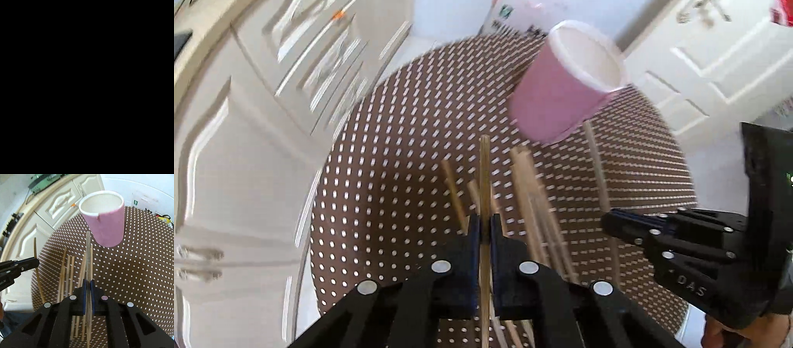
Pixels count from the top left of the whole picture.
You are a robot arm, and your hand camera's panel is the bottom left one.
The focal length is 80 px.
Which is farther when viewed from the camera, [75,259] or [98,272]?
[75,259]

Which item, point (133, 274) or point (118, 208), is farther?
point (133, 274)

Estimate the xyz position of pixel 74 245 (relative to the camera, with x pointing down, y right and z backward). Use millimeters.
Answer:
(-47, -39, -241)

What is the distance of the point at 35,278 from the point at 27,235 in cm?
38.5

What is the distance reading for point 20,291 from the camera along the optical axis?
0.577 metres

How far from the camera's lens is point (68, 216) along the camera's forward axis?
0.642 m

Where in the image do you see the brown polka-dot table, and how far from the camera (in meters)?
[148, 274], 0.151 meters

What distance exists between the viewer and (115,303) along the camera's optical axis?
0.066m

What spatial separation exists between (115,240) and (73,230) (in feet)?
0.490

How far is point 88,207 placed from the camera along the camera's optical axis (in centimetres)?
13.9

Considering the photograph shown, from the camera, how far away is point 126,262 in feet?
0.586

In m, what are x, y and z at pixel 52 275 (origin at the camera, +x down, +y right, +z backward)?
(0.044, -0.109, -0.238)

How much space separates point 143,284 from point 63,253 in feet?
0.767

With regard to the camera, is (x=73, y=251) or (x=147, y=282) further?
(x=73, y=251)

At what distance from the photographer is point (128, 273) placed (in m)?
0.170

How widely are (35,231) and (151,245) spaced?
654 mm

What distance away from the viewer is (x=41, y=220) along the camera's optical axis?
1.574 feet

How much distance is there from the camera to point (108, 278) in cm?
18.3

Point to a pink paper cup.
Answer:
(105,218)
